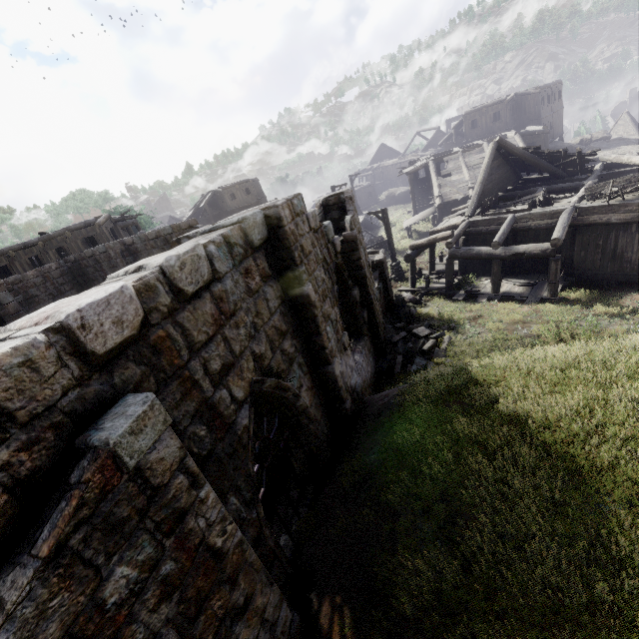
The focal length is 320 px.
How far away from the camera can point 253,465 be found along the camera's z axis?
13.0ft

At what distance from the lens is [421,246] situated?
17438 millimetres

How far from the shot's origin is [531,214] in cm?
1501

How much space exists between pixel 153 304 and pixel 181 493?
1.59 meters

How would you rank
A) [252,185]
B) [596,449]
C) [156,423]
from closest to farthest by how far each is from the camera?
[156,423] < [596,449] < [252,185]

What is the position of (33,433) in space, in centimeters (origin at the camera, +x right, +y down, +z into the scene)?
(-172, 69, 192)

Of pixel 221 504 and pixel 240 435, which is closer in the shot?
pixel 221 504

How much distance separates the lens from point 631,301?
12.4m

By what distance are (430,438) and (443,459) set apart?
493mm

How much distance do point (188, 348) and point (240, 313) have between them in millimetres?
1031

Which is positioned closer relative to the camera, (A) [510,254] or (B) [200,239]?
(B) [200,239]

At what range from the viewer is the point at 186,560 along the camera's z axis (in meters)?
2.41

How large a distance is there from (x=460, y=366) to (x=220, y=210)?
46.8 metres

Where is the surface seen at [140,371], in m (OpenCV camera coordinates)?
(-1.48, 0.43, 2.64)

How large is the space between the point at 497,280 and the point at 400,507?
14.0 metres

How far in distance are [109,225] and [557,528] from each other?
30.8 metres

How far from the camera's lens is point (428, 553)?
3.46 metres

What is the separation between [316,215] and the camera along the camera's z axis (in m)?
7.36

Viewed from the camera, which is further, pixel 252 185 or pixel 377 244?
pixel 252 185

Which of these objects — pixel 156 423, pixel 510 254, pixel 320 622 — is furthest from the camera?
pixel 510 254

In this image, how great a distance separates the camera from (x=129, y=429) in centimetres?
212

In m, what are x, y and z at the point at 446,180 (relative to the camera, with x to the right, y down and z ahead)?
(11.17, -12.23, 28.05)

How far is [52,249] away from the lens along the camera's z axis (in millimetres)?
24219
